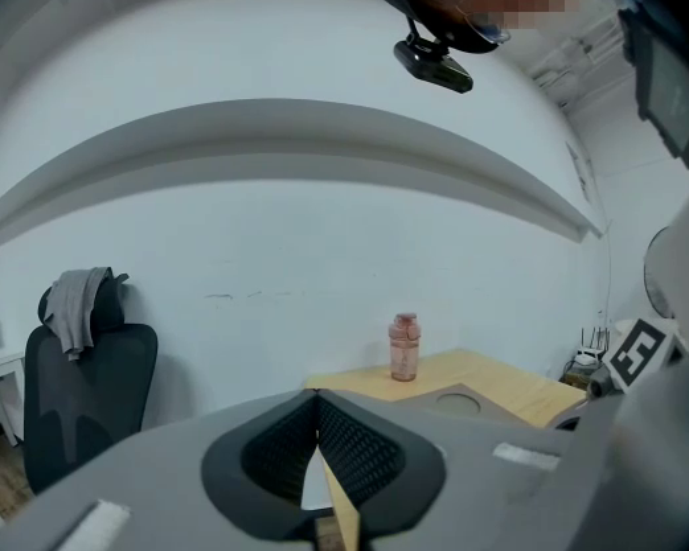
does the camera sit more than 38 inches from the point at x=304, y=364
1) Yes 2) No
2)
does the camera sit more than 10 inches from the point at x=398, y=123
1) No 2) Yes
2)
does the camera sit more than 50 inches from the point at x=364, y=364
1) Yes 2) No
2)
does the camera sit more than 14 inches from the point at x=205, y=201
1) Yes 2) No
1)
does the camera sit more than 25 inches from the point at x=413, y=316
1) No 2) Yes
1)
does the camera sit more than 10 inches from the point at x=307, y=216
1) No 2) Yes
2)
